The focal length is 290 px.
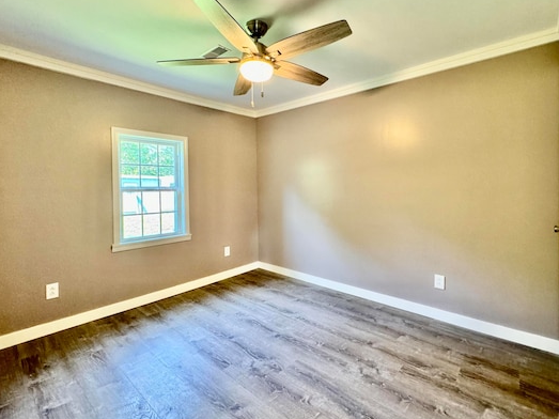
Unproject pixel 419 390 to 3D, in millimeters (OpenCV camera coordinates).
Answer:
(884, 1132, 1871)

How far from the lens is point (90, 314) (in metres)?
2.91

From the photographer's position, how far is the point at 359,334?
8.44 feet

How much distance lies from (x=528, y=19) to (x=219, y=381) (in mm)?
3236

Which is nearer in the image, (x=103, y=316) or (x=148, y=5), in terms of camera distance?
(x=148, y=5)

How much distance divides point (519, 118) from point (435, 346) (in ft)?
6.38

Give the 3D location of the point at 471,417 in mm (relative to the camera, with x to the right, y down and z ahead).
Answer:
(1069, 1145, 1650)

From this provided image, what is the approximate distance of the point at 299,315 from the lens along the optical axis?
2931mm

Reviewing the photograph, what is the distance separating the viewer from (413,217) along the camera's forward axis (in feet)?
9.42

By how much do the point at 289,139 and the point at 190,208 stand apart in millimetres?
1602

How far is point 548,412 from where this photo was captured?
1.66 m

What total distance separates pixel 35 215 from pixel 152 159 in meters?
1.19

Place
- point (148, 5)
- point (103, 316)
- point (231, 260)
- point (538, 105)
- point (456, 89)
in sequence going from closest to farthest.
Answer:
point (148, 5), point (538, 105), point (456, 89), point (103, 316), point (231, 260)

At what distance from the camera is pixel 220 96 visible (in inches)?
139

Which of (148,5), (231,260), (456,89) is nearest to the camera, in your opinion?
(148,5)

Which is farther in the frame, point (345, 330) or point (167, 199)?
point (167, 199)

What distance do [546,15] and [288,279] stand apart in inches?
139

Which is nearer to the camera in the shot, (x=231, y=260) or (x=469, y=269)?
(x=469, y=269)

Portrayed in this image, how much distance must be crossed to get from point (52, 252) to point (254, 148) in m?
2.72

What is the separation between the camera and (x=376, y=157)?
309 cm

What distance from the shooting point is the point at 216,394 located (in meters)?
1.89

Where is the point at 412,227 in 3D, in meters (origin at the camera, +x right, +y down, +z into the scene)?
(1.34, 0.17, 2.89)

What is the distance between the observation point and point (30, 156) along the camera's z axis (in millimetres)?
2490
